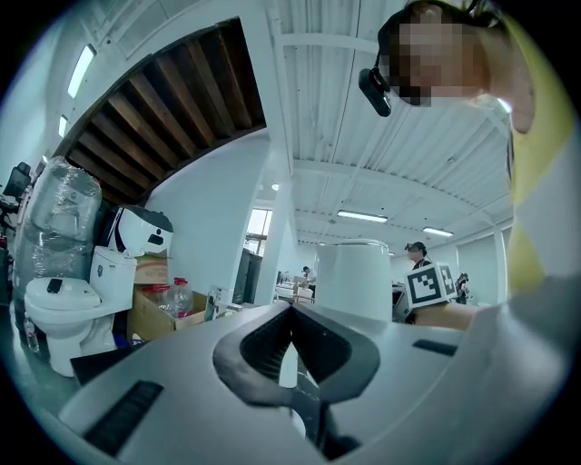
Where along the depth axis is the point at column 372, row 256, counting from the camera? Maybe 0.18 meters.
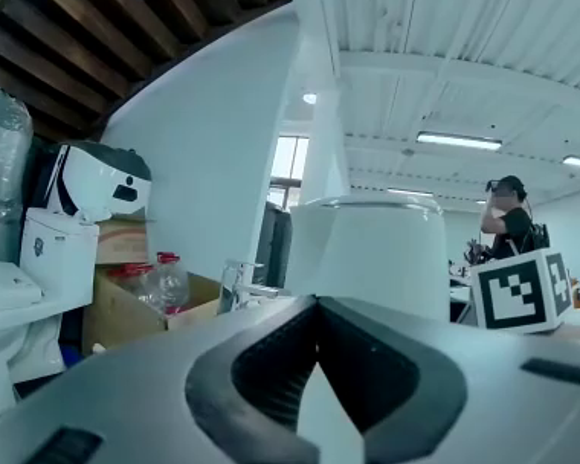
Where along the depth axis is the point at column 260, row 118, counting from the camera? Maybe 1.34 meters.
